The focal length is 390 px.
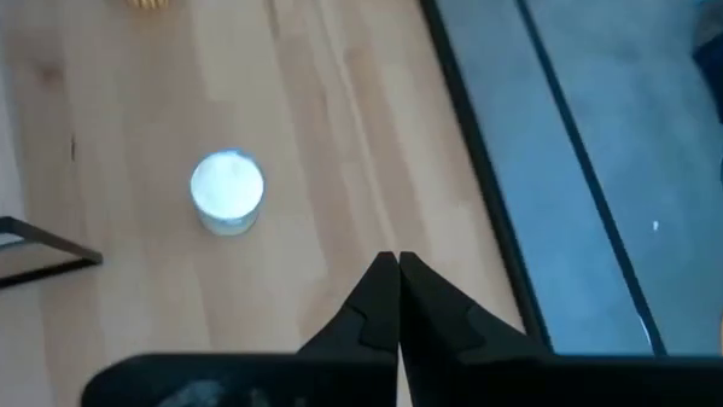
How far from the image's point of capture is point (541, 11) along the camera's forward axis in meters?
1.987

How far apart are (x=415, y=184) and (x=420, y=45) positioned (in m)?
0.221

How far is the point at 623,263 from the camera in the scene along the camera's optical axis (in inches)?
68.69

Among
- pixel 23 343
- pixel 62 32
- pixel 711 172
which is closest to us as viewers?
pixel 23 343

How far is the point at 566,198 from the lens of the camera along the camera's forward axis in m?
1.728

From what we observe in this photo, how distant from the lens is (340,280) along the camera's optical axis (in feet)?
1.522

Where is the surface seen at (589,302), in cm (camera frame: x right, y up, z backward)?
(94.3, -40.9, -162.9)

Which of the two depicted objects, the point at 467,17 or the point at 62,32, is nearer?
the point at 62,32

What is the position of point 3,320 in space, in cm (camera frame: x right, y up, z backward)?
(-33.4, -10.9, -35.5)

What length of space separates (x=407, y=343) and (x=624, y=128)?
7.646 ft

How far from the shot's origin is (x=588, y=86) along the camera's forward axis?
77.07 inches

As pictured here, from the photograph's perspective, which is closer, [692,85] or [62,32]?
[62,32]

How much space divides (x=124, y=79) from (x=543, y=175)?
166.3 cm

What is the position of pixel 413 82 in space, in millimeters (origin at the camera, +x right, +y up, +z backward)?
(75, 175, -567)

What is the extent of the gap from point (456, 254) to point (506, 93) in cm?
146.6

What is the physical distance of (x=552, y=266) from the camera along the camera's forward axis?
5.287 ft

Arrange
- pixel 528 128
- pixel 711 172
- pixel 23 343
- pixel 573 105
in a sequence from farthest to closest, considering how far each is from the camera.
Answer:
pixel 711 172 → pixel 573 105 → pixel 528 128 → pixel 23 343

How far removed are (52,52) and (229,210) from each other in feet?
0.965

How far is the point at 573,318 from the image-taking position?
5.200 feet

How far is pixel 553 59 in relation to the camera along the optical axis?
1926mm

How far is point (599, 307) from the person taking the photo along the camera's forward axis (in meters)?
1.639

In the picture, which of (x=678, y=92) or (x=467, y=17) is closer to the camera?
(x=467, y=17)

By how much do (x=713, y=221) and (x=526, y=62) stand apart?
1.275 m
